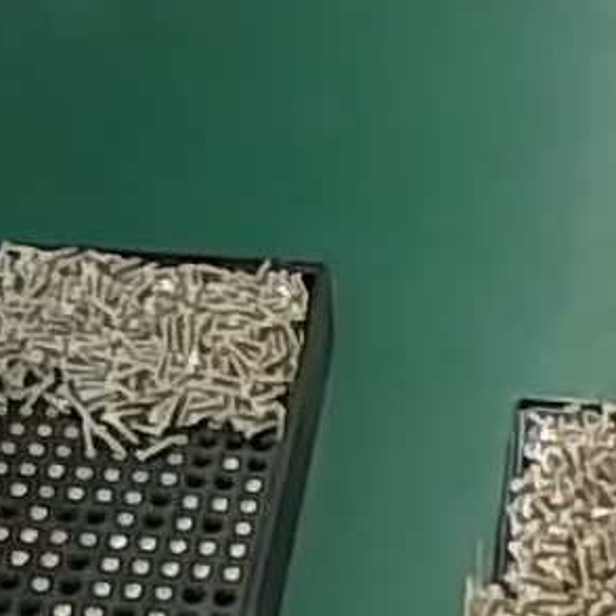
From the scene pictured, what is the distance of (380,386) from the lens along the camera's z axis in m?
0.344

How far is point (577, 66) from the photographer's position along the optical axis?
18.61 inches

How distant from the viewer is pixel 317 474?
0.313 metres

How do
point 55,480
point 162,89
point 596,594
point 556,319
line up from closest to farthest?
1. point 596,594
2. point 55,480
3. point 556,319
4. point 162,89

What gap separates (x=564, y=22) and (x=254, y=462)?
0.872ft

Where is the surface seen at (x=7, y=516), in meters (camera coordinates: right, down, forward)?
(-0.061, 0.043, 0.292)

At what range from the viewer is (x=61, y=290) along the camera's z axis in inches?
13.29

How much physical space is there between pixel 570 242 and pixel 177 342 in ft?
0.416

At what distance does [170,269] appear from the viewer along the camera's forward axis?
341mm

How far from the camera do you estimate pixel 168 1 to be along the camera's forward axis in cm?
52.2

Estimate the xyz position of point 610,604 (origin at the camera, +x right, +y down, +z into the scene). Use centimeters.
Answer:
(5.6, 5.5, 25.4)

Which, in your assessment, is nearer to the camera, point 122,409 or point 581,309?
point 122,409

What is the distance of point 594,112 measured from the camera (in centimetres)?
44.3

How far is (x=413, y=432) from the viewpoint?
13.11 inches

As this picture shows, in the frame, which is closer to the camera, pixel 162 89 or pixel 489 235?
pixel 489 235

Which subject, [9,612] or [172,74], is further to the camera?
[172,74]

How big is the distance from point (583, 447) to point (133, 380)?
104 millimetres

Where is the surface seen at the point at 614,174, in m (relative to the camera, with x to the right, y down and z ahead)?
(0.095, -0.041, 0.416)

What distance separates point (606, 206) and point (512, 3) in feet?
0.459

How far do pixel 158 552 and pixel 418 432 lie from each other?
0.254 feet

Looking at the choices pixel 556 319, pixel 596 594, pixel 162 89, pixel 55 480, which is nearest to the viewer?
pixel 596 594

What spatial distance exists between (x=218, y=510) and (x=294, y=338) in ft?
0.170

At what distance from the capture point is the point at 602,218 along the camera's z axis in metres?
0.399
